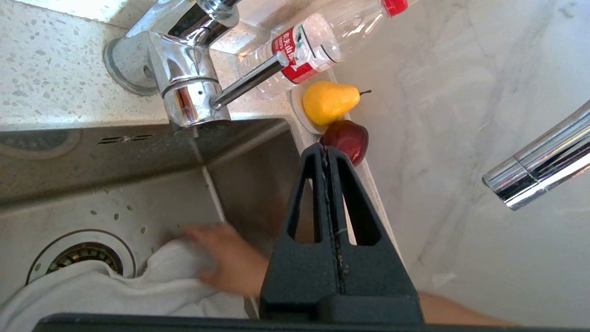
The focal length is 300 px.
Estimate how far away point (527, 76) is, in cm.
39.9
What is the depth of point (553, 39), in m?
0.380
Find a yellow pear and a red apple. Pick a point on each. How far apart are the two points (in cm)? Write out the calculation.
Yellow pear: pixel (329, 101), depth: about 45.5 cm
Red apple: pixel (345, 139), depth: about 45.2 cm
Difference in the image plane: about 6.3 cm
Depth difference = 45.5 - 45.2 = 0.3 cm
Distance = sqrt(difference in the image plane^2 + depth difference^2) = sqrt(6.3^2 + 0.3^2) = 6.3 cm
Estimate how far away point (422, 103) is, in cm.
47.2
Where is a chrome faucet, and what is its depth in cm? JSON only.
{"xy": [184, 78], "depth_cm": 20.7}
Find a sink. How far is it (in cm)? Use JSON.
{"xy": [115, 193], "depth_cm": 42.4}
